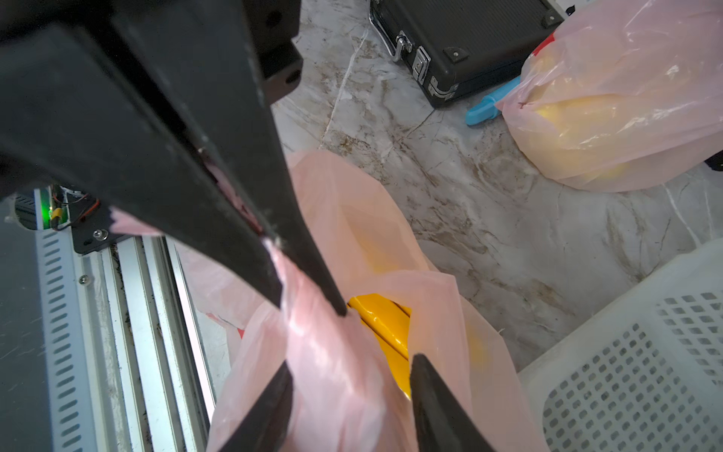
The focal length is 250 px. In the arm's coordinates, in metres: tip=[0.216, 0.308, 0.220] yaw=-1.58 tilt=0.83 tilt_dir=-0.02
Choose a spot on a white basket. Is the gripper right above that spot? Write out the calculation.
White basket: pixel (623, 388)
Going straight down, the gripper lands at: (354, 342)
Offset right in the image ≈ 0.287 m
Offset up in the image ≈ -0.038 m
Image right, in the arm's axes = (cos(yaw), sin(yaw)) = (cos(-1.58), sin(-1.58)) = (-0.009, -1.000)
Image up, in the arm's axes = (-sin(yaw), cos(yaw)) = (1.000, -0.009)
Move = offset right × image right + offset up × image up = 0.287 × (-0.009, -1.000) + (-0.038) × (1.000, -0.009) = (-0.041, -0.287) m
New position = tip + move = (0.216, 0.308) + (-0.041, -0.287) = (0.175, 0.021) m
Distance to move = √((-0.041)² + (-0.287)²) = 0.290 m
Lined up (within 0.02 m)? 0.290 ≥ 0.02, so no
